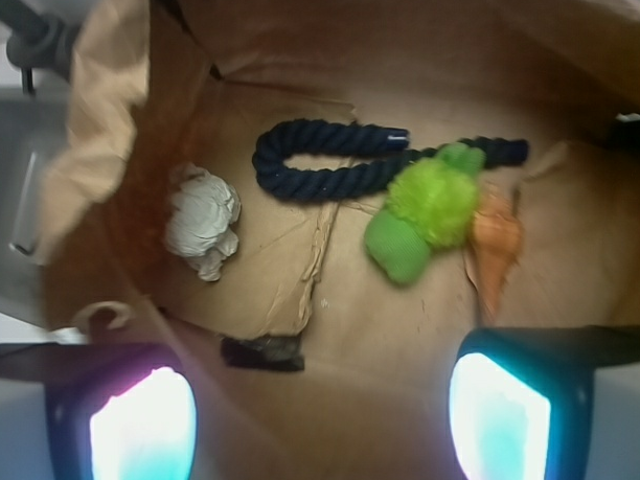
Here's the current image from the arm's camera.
quick q: the surface at (433,168) farther from cam than the surface at (213,101)?
Nope.
Is the camera more than 100 millimeters away from the surface at (375,337)?
Yep.
How far do you reckon the surface at (213,101) is from the surface at (375,337) (millimeters)? Digits only.
192
Quick check: how far is the surface at (433,168) from the surface at (295,335) (millimeters)? Digits only.
127
Could you work out the distance between the surface at (121,259) and the surface at (365,394) (millimeters)? Digits only.
168
